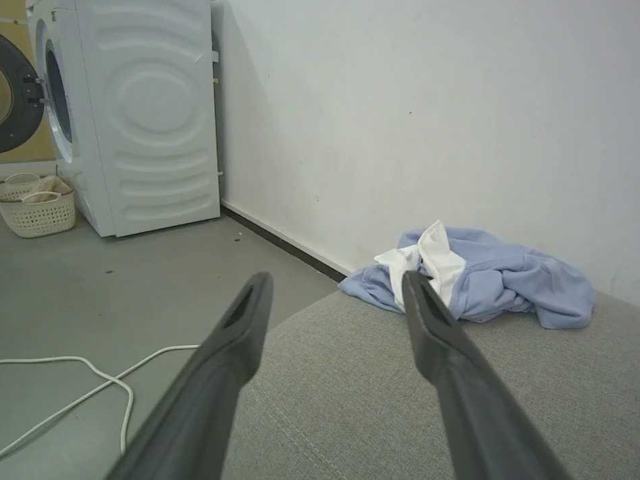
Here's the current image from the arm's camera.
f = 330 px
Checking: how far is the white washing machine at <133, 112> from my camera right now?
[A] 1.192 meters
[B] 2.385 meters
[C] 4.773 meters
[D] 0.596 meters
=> A
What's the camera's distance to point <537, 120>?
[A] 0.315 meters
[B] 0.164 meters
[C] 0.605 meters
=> C
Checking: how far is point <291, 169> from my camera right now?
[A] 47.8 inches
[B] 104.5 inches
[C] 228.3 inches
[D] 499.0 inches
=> A
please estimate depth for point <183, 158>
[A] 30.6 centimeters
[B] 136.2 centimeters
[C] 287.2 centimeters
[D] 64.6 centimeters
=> B
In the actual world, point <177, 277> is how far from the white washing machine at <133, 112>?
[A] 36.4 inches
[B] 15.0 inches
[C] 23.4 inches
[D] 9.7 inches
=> C
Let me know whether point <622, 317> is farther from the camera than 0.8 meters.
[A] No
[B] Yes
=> A
